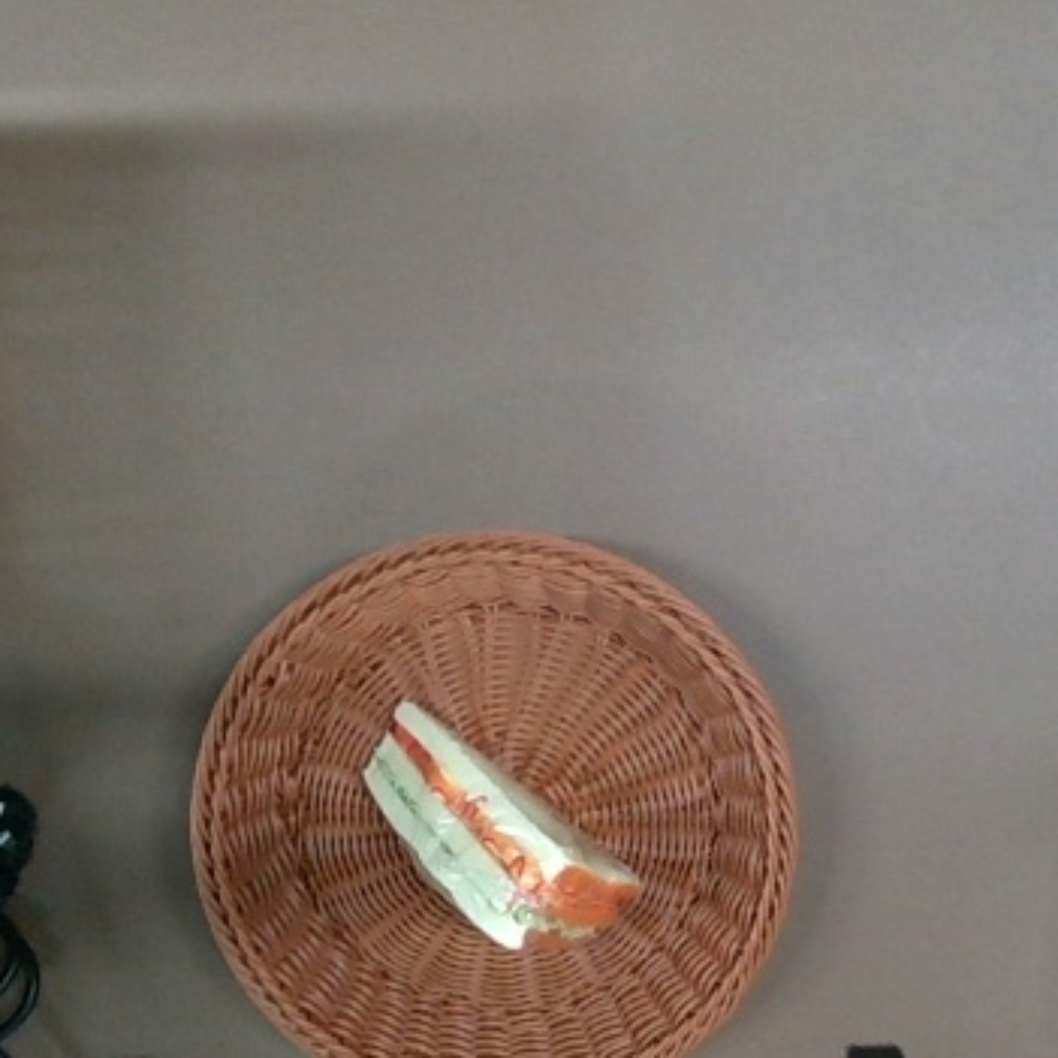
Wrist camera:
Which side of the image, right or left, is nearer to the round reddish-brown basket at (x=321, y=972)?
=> Left.
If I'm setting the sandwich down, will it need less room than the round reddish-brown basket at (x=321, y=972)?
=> Yes.
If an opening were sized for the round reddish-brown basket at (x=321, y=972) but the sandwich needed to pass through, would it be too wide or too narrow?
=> Too wide.
